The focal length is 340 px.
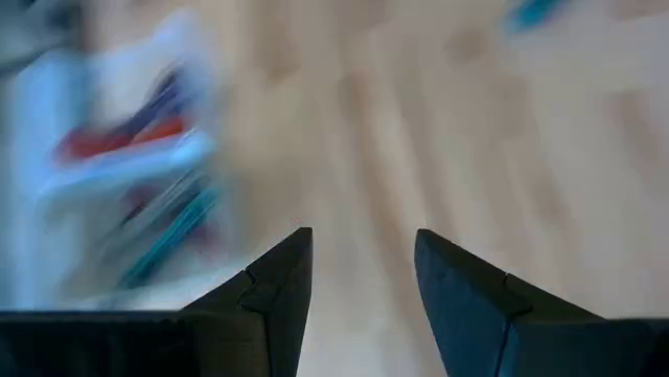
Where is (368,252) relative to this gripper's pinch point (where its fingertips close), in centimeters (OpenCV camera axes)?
(2.4, 4.7, 25.3)

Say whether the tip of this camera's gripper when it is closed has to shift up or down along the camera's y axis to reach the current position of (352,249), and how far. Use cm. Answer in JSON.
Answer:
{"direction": "down", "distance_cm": 4.4}

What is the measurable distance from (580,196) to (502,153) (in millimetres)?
84

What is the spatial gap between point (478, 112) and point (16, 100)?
62.2cm

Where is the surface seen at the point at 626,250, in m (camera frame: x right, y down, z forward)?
(0.275, 0.056, 0.318)

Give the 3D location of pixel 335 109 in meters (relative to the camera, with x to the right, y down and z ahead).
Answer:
(-0.002, -0.095, 0.392)

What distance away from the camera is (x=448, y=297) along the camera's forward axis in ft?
0.268

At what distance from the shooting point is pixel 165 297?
399 mm

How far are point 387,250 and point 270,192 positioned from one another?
14.8 cm

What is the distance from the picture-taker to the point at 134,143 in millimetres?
395

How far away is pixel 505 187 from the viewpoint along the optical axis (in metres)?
0.346

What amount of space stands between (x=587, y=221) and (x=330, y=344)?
0.286m

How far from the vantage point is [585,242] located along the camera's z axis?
0.325 meters

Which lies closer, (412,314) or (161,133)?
(412,314)

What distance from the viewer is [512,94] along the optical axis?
35.7 cm

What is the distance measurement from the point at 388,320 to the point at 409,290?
38 millimetres

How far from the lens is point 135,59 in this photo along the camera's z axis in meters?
0.452

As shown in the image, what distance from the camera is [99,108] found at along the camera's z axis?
0.444 metres

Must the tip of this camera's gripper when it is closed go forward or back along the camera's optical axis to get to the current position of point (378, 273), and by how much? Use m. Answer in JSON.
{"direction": "forward", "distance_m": 0.248}

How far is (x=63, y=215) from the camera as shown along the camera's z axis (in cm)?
36.0

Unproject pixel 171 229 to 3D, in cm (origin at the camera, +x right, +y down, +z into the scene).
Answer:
(-18.8, 4.4, 38.4)

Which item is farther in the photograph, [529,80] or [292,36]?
[292,36]

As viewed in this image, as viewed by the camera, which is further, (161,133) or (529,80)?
(161,133)

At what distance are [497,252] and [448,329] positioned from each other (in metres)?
0.290

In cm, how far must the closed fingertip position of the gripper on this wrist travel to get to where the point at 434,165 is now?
27.3
